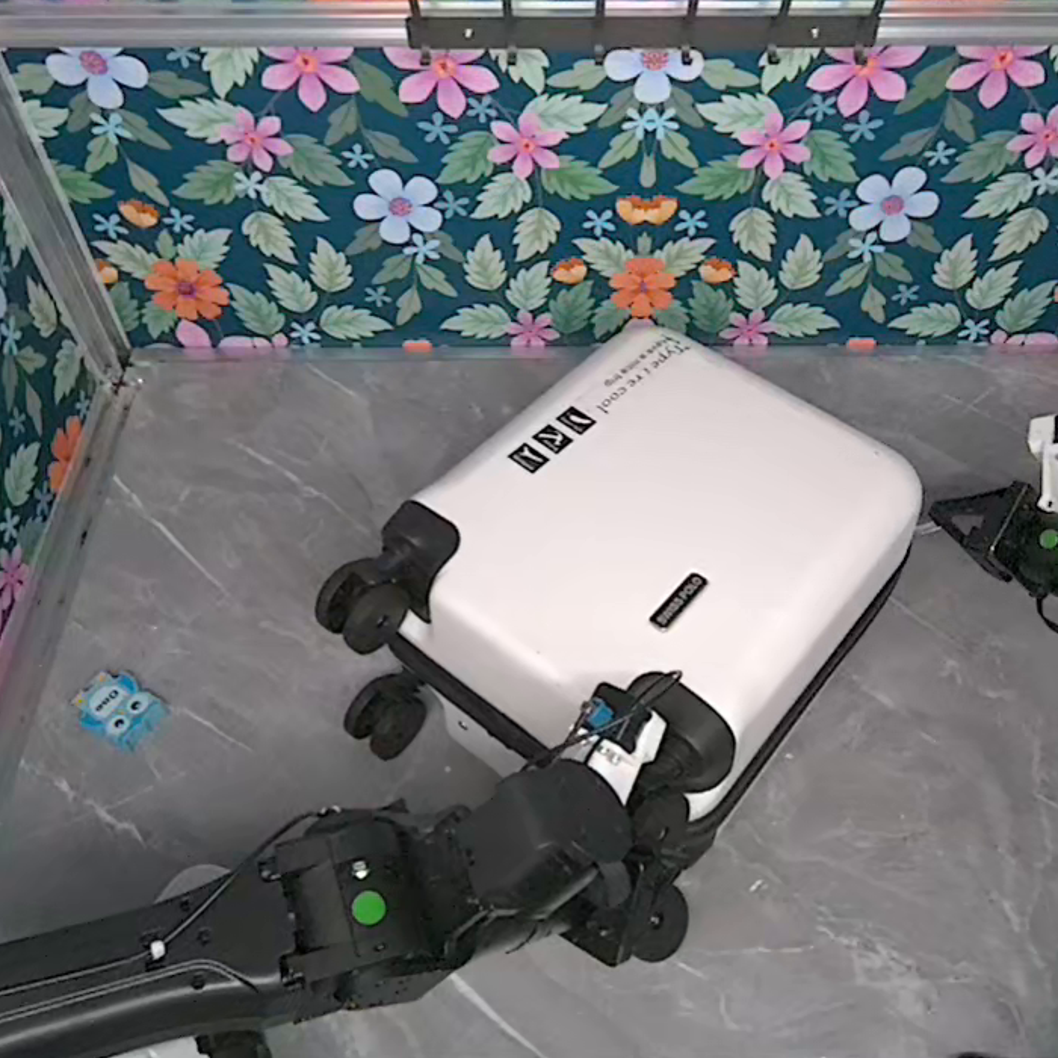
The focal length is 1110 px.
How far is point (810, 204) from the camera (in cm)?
111.7
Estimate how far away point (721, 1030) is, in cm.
80.3
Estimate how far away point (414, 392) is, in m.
1.191
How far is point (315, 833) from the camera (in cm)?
54.9
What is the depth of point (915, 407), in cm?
118.8
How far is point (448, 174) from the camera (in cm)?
108.8
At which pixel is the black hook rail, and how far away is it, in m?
(482, 24), 0.929 m
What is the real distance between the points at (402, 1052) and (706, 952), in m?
0.233
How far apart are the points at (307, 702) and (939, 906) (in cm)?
54.4
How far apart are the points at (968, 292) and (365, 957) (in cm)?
96.3
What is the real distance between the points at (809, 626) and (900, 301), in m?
0.544
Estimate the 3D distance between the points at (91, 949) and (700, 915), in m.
0.511
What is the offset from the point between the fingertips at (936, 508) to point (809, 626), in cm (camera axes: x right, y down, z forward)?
-14.6, 7.6, -17.2
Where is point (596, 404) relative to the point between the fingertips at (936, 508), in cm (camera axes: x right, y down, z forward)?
-29.7, -8.7, -7.3
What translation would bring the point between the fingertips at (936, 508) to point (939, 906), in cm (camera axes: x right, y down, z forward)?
-3.1, 30.4, -10.4
